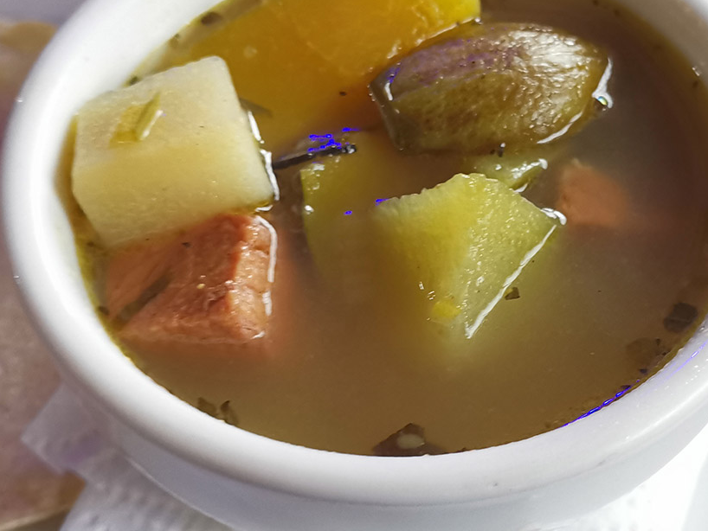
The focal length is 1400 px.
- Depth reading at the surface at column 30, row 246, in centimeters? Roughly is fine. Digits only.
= 21
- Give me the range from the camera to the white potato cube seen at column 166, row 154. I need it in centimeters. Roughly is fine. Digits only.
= 22
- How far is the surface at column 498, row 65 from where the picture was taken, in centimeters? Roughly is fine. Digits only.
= 24
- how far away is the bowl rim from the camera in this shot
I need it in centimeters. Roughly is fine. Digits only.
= 19
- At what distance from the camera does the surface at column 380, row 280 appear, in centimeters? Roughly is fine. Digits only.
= 22
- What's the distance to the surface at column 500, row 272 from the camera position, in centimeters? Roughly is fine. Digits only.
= 22
